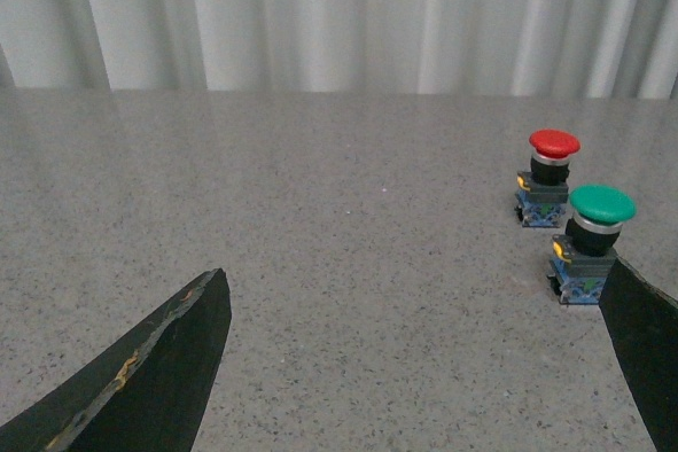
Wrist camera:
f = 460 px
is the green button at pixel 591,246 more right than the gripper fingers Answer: yep
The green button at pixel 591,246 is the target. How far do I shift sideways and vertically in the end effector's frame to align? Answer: right: 13.3 cm and down: 10.9 cm
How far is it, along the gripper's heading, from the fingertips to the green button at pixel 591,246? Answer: 15.2 cm
